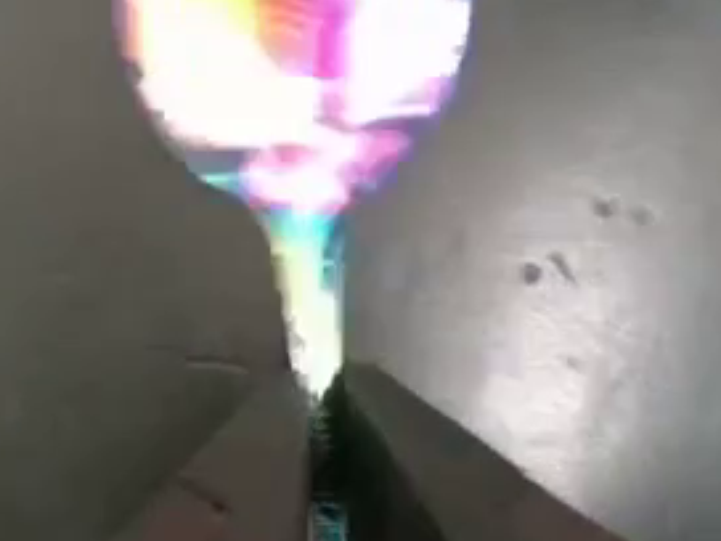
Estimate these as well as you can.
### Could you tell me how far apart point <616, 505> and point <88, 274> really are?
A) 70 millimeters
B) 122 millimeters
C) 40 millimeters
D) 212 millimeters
A

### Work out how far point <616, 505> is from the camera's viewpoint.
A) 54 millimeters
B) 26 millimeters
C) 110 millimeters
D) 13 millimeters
C

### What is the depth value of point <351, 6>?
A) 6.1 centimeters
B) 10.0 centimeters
B

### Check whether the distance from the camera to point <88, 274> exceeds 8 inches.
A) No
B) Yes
A

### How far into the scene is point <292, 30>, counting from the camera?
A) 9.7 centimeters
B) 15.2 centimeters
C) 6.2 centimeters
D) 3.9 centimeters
A

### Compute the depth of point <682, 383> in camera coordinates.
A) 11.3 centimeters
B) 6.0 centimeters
A

